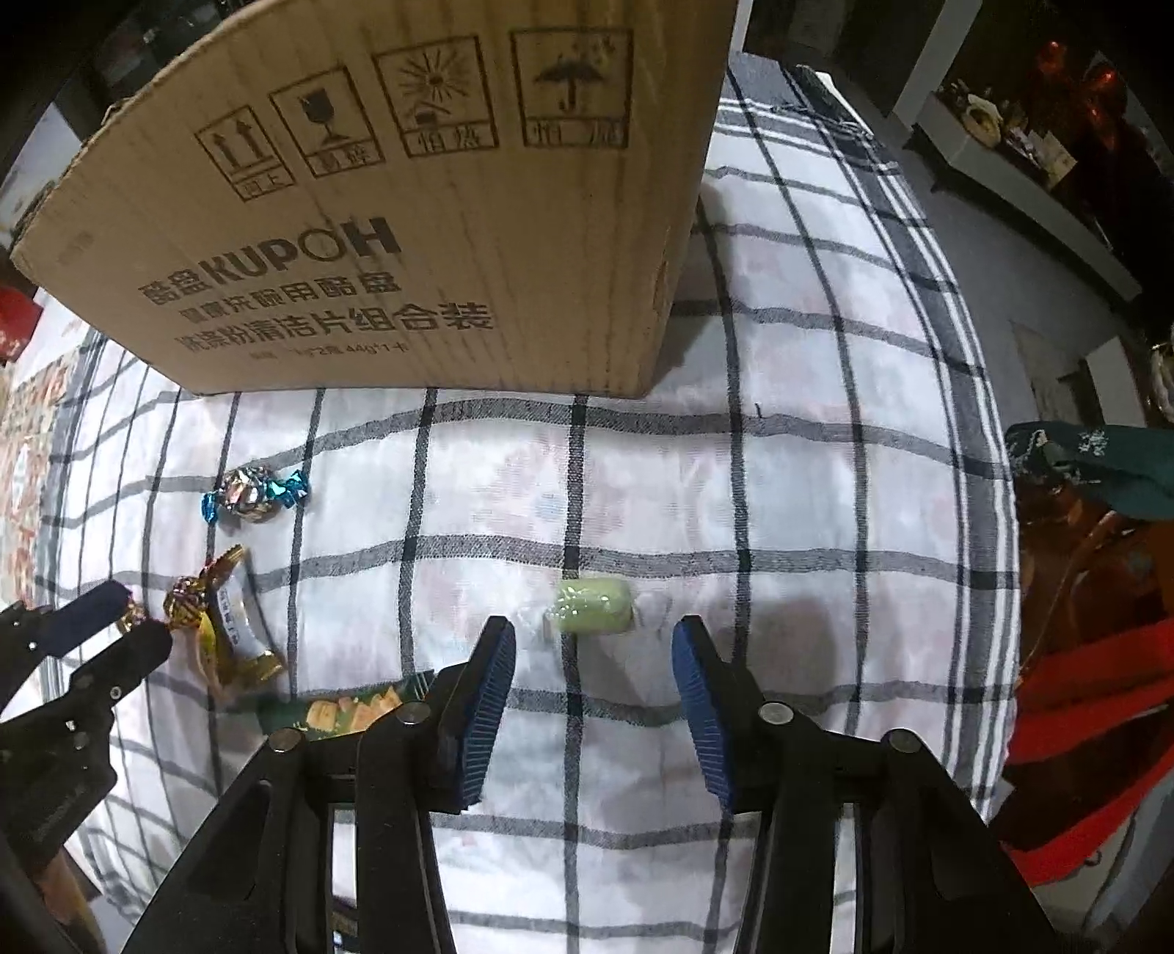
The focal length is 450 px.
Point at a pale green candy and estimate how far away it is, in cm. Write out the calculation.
Location: (588, 607)
Opposite edges: (553, 606), (631, 606)
Span in the image = 631 - 553 = 78 px
Real span ≈ 2.6 cm
Depth = focal length × real span / span in the image = 450 × 2.6 / 78 = 15.0 cm
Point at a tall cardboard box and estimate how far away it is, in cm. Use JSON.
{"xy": [348, 194], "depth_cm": 6.4}
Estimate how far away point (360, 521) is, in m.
0.158
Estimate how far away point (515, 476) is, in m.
0.161
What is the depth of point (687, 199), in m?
0.070
